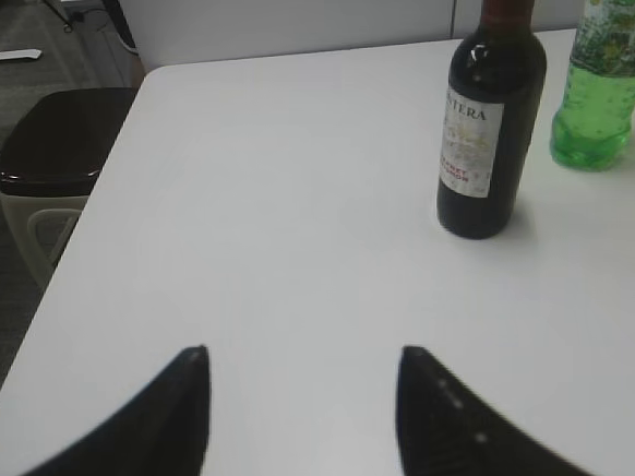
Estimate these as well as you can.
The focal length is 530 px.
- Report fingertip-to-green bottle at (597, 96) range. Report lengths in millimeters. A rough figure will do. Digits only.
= 438
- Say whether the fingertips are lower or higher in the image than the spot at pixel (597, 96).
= lower
